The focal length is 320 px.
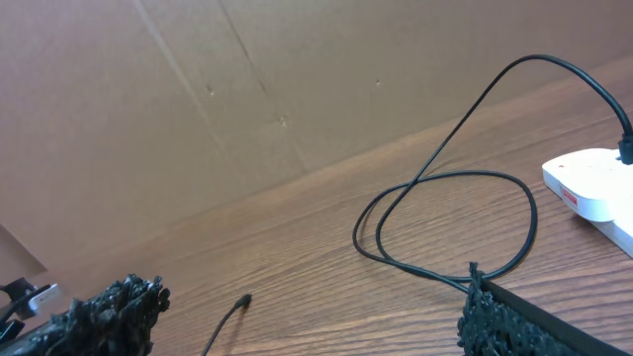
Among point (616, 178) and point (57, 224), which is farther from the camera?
point (57, 224)

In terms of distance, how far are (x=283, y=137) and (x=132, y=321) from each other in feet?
1.855

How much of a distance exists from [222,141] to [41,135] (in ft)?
1.343

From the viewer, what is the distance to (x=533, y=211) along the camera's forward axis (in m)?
0.317

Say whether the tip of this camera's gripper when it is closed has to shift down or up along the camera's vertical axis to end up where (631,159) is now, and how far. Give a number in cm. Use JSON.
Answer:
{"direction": "up", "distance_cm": 4.8}

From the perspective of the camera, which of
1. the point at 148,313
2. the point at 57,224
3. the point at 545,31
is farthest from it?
the point at 57,224

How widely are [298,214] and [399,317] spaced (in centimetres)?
27.3

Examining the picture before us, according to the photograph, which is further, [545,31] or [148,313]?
[545,31]

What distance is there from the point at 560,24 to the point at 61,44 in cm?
86.6

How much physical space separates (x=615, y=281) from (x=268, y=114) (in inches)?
20.85

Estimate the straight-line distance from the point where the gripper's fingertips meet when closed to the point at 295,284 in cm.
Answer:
30.9

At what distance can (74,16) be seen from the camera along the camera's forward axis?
1.891 ft

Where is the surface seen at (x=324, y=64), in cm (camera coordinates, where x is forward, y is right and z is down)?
(56.4, 2.0, -19.7)

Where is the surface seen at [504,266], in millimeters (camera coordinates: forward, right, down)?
(282, 169, 79)

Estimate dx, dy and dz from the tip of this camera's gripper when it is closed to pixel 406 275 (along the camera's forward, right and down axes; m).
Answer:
(0.230, 0.094, 0.065)

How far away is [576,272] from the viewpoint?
0.825ft

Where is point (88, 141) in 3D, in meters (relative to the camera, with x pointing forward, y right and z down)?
(0.687, -0.486, -0.075)

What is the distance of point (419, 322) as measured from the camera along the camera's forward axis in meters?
0.275

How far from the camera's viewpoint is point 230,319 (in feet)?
1.260

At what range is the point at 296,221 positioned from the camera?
0.516m

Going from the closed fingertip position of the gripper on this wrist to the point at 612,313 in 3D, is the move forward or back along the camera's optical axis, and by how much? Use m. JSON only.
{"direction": "forward", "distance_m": 0.123}

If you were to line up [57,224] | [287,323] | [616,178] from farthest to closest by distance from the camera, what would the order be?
[57,224]
[287,323]
[616,178]

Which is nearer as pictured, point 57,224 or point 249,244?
point 249,244

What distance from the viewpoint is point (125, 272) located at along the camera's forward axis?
0.640 metres

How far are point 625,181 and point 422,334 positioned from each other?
192 millimetres

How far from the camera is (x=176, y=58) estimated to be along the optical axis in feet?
1.933

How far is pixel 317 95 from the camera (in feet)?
1.936
